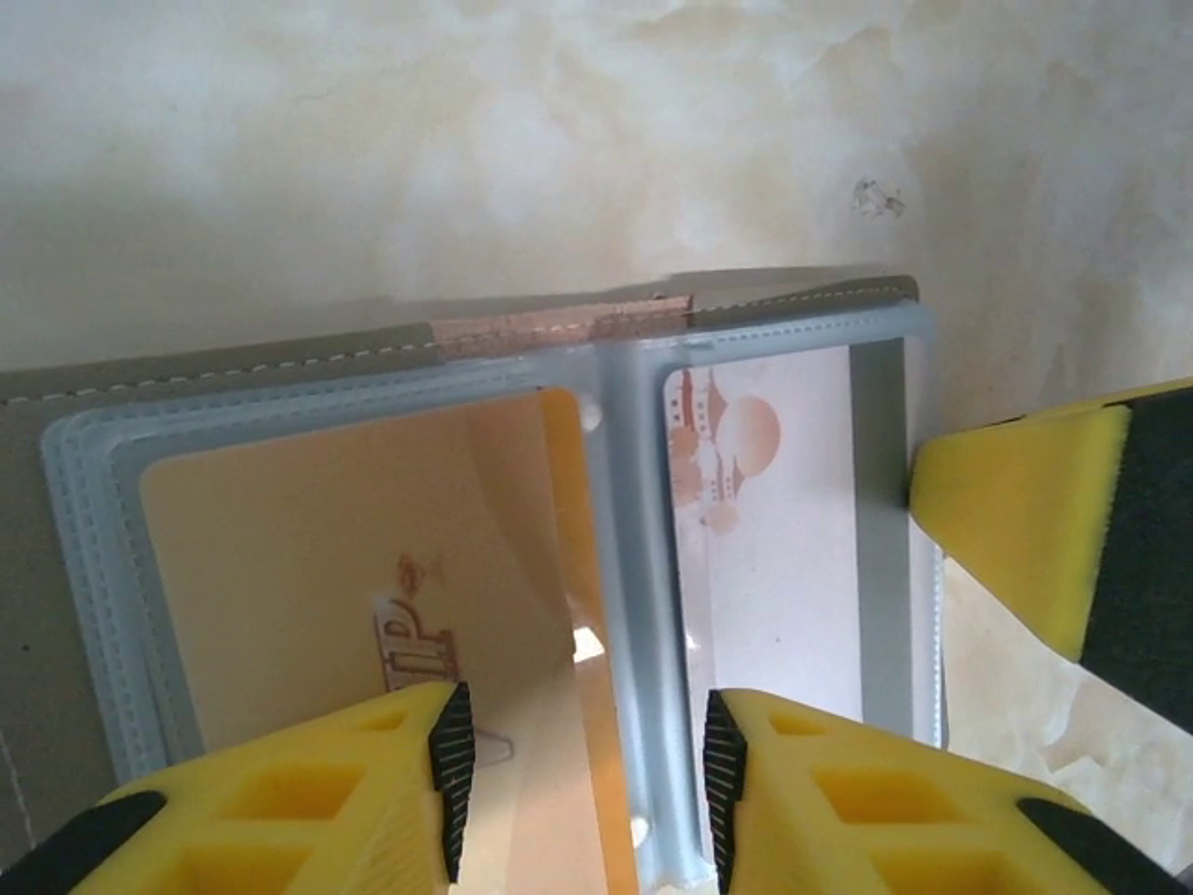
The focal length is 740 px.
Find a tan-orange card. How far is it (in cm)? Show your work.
Location: (349, 564)
Opposite edges: (190, 693), (604, 640)
Size in the image = sqrt((604 - 190)**2 + (693 - 640)**2) = 417 px
True size ~ 5.3 cm
Depth = focal length * true size / size in the image = 740 * 5.3 / 417 = 9.4 cm
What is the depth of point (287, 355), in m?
0.095
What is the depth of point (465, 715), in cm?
9.0
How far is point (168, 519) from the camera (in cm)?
7.9
